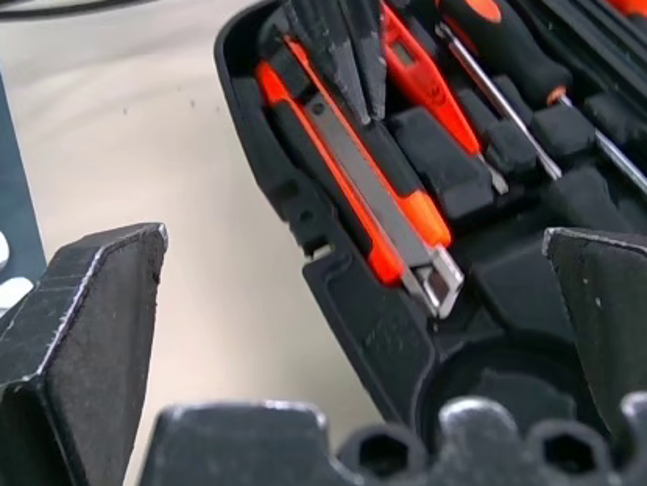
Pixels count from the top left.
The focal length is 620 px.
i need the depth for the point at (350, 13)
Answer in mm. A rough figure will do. ~222 mm
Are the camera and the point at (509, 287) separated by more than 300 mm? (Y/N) N
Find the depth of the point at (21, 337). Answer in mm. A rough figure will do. ~62 mm
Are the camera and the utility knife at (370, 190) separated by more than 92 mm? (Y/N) Y
